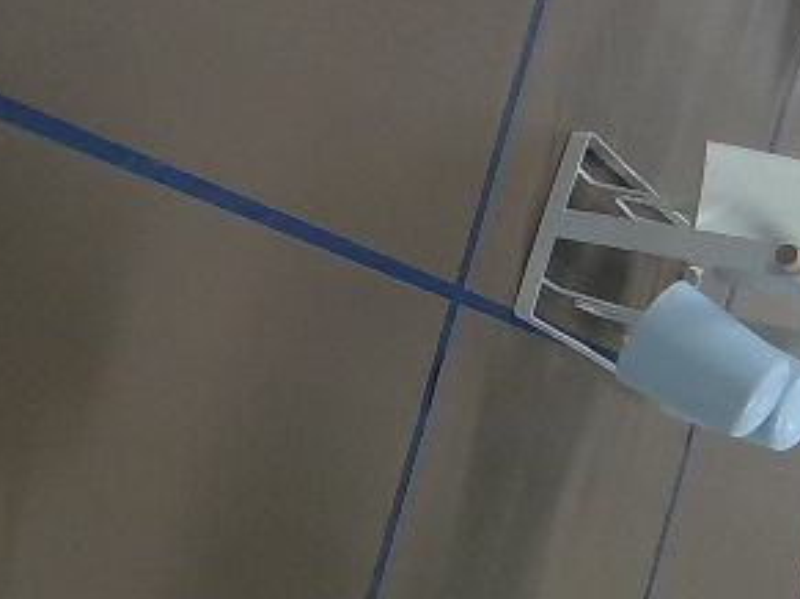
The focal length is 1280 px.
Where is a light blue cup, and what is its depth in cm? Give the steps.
Position in the image: (688, 358)
Edge pixels: (639, 322), (774, 411)
Apparent size = sqrt((774 - 639)^2 + (411 - 322)^2) = 162 px
Physical size: about 10.1 cm
Distance = focal length * physical size / apparent size = 1280 * 10.1 / 162 = 79.8 cm
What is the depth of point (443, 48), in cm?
73.9
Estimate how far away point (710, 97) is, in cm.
100.0
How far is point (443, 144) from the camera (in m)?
0.758
